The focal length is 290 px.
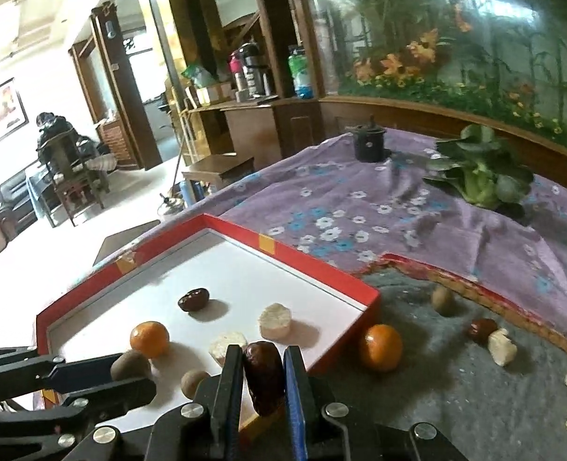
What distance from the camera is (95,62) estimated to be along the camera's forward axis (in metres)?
3.191

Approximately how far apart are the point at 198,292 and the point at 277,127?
1419mm

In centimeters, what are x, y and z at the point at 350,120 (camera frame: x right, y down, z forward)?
(34.9, -58.0, 139.6)

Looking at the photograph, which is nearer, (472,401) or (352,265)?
(472,401)

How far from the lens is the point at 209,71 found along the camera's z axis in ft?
6.192

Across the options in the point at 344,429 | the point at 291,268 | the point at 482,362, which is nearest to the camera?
the point at 344,429

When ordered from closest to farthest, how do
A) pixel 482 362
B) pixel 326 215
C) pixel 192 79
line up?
1. pixel 482 362
2. pixel 326 215
3. pixel 192 79

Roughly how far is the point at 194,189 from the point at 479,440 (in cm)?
170.1

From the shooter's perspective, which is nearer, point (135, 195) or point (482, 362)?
point (482, 362)

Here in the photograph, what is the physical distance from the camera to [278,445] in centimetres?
14.4

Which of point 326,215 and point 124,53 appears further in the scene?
point 124,53

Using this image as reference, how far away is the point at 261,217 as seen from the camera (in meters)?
0.401

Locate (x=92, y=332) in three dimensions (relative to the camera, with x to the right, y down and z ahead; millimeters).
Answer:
(-198, 99, 238)

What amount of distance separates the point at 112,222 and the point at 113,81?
193.1 cm

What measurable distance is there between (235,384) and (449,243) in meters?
0.305

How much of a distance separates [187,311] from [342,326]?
5.56 inches

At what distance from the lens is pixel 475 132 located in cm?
33.1

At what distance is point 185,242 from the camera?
0.361 meters

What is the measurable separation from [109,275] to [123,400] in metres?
0.229

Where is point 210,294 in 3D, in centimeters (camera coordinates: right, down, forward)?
(-7.1, 6.2, 27.0)

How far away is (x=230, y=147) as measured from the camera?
221.7 cm

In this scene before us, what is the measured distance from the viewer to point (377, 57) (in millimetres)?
1155

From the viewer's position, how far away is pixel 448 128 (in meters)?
1.074
